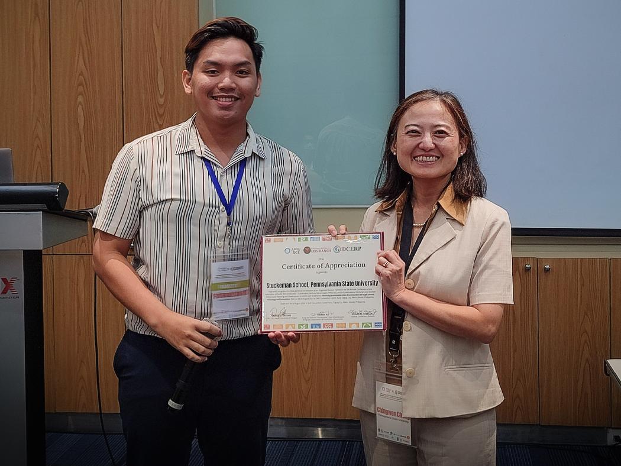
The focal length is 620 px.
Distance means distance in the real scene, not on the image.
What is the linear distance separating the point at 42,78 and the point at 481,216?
8.55 ft

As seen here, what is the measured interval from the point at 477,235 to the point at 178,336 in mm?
789

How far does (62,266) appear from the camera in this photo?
10.9 ft

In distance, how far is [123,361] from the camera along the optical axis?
1.65m

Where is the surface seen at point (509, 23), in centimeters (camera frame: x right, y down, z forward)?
(101, -106, 317)

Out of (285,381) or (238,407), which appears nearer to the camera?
(238,407)

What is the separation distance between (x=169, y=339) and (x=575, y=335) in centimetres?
233

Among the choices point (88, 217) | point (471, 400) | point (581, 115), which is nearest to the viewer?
point (471, 400)

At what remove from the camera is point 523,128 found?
125 inches

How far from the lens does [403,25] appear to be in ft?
10.5

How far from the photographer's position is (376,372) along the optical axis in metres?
1.64

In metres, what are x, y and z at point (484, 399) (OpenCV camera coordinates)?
(0.44, 0.42, 1.56)

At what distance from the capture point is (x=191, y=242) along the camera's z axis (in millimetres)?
1623

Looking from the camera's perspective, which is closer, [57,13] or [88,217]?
[88,217]

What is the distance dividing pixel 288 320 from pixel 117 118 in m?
2.08

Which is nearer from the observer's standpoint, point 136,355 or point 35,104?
point 136,355

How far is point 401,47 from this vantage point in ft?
10.6

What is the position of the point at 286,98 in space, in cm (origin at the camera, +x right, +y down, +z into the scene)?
(-13, -72, 335)

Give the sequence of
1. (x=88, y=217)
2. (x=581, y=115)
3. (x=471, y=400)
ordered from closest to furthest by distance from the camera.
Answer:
(x=471, y=400), (x=88, y=217), (x=581, y=115)

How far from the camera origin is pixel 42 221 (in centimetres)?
169

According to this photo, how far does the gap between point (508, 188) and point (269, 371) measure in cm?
196

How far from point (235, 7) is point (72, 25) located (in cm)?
85

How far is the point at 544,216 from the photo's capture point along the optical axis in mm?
3203
